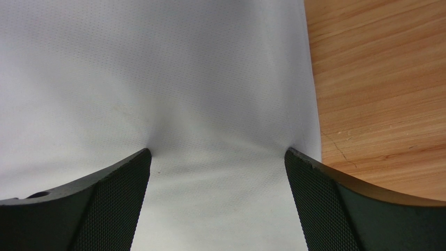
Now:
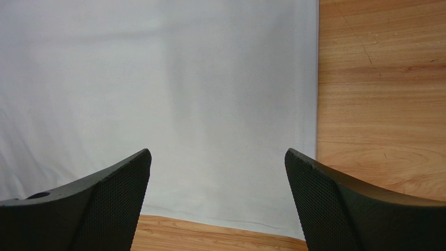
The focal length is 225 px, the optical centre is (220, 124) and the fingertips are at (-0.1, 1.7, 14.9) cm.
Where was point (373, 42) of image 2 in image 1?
[345, 138]
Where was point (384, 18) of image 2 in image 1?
[355, 114]
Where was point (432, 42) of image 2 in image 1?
[410, 131]
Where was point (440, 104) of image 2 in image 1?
[419, 181]
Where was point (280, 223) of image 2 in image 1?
out of view
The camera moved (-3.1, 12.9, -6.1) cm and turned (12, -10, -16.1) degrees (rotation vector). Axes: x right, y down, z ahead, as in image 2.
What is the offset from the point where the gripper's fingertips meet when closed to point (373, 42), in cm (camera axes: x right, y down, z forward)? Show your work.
Same point in image 1: (345, 138)
Lens distortion: small
With the camera's turn undone = (345, 138) rotated by (-12, 10, 16.1) degrees = (393, 239)
Disparity in y = 239 - 42 = 197 px
Pixels from centre = 239 - 124 = 115 px
Depth = (focal length · move down - pixels from centre · move ahead) / disparity = (225 · 12.9 - 115 · (-6.1)) / 197 = (2902.5 - (-701.5)) / 197 = 3604 / 197 = 18.3 cm
Right of the camera ≈ 12.6 cm
Down from the camera ≈ -6.8 cm
Offset = (right, down, depth) - fingertips = (12.6, -6.8, 18.3) - (-0.1, 1.7, 14.9) = (12.7, -8.5, 3.4) cm
Would closing now pinch that exact spot? no
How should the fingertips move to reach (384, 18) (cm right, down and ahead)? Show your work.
Same point in image 1: (355, 114)
Lens distortion: small
With the camera's turn undone = (355, 114) rotated by (-12, 10, 16.1) degrees = (411, 214)
Disparity in y = 214 - 18 = 196 px
Pixels from centre = 214 - 124 = 90 px
Depth = (focal length · move down - pixels from centre · move ahead) / disparity = (225 · 12.9 - 90 · (-6.1)) / 196 = (2902.5 - (-549)) / 196 = 3451.5 / 196 = 17.6 cm
Right of the camera ≈ 13.0 cm
Down from the camera ≈ -8.4 cm
Offset = (right, down, depth) - fingertips = (13.0, -8.4, 17.6) - (-0.1, 1.7, 14.9) = (13.1, -10.1, 2.7) cm
Would closing now pinch that exact spot? no
